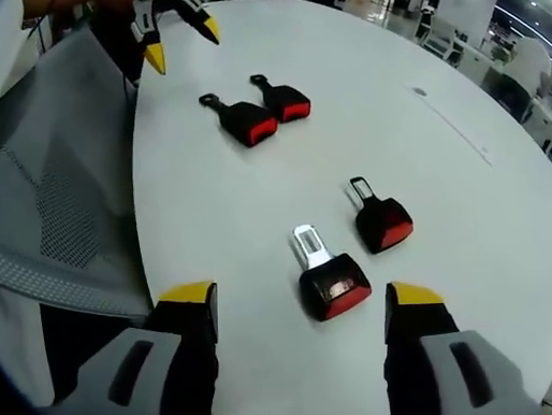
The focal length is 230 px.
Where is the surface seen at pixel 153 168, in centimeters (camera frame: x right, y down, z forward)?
(-16.3, -4.8, 26.6)

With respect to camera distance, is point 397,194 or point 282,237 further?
point 397,194

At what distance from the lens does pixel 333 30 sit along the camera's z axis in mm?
641

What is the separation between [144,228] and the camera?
0.219 meters

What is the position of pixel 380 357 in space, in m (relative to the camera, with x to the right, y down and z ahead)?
(0.093, 0.142, 0.160)

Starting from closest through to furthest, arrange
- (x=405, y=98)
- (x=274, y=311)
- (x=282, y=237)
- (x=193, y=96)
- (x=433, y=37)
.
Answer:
(x=274, y=311), (x=282, y=237), (x=193, y=96), (x=405, y=98), (x=433, y=37)

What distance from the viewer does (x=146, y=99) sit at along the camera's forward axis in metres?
0.357

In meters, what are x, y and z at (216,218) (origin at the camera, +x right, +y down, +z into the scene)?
(-0.063, 0.012, 0.233)

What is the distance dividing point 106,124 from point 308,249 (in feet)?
1.176

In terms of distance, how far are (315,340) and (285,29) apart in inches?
34.08

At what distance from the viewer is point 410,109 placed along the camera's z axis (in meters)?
0.407

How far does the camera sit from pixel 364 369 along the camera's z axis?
0.508 ft

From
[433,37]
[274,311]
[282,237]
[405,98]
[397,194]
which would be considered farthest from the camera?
[433,37]

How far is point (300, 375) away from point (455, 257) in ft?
0.757

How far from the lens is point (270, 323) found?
0.590 ft

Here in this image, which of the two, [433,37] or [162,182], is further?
[433,37]

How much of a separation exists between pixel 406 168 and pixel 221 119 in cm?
28.3

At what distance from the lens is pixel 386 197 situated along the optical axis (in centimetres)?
26.4

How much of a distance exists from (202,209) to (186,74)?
35.9cm

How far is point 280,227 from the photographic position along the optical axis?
0.233m

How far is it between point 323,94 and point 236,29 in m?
0.522

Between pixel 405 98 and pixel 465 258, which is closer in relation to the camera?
pixel 465 258

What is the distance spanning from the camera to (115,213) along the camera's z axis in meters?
0.226
